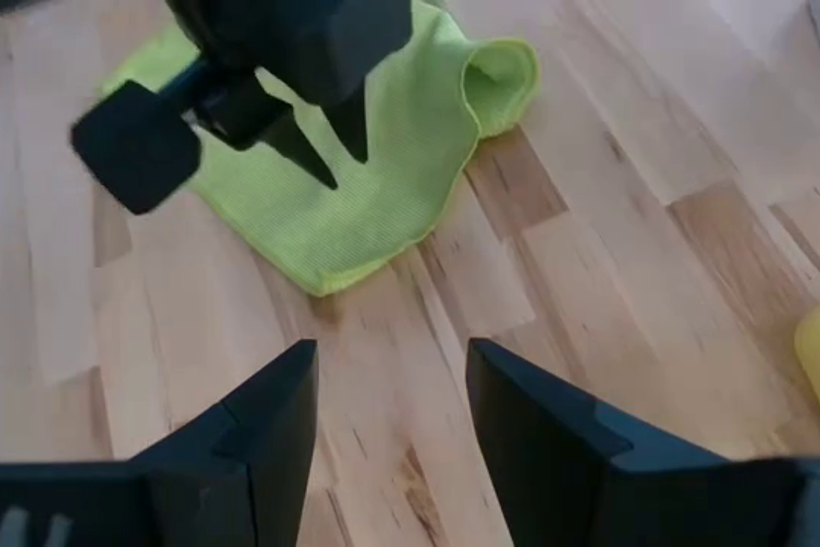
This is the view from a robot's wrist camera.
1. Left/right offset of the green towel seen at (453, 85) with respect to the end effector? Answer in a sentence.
In the left-right direction, the green towel seen at (453, 85) is displaced from the claw by 5.0 cm to the right.
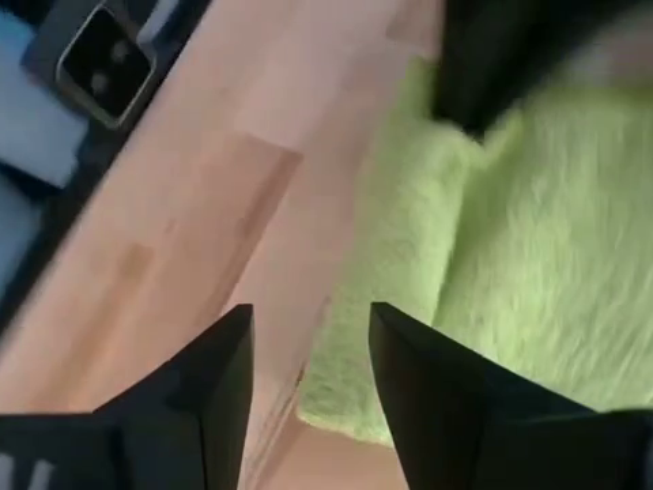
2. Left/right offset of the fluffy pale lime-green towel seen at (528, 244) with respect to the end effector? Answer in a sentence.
In the left-right direction, the fluffy pale lime-green towel seen at (528, 244) is displaced from the claw by 8.2 cm to the right.
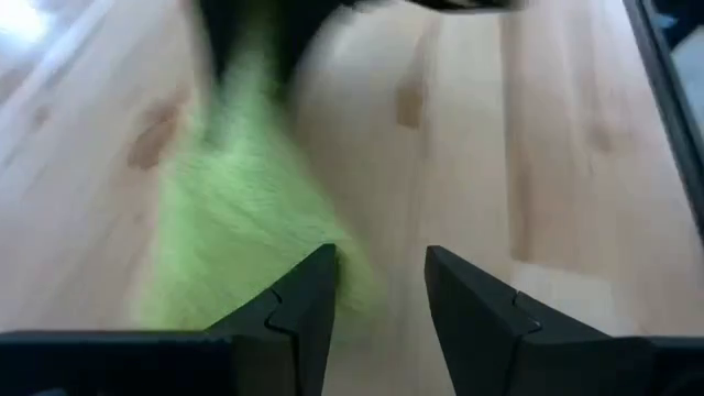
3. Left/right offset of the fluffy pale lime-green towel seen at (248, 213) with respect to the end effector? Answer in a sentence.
In the left-right direction, the fluffy pale lime-green towel seen at (248, 213) is displaced from the claw by 5.1 cm to the left.
